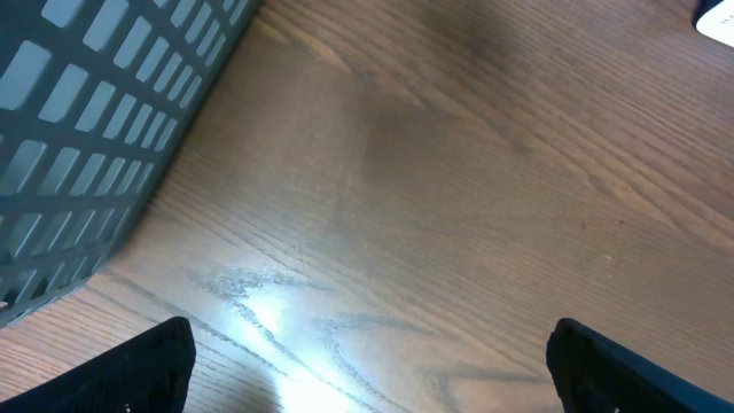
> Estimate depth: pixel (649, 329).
~35.3 cm.
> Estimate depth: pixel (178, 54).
~22.9 cm.
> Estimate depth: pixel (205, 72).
~28.6 cm.
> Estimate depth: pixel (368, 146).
~33.8 cm.
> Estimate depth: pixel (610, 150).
~35.2 cm.
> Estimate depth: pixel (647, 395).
~6.2 cm.
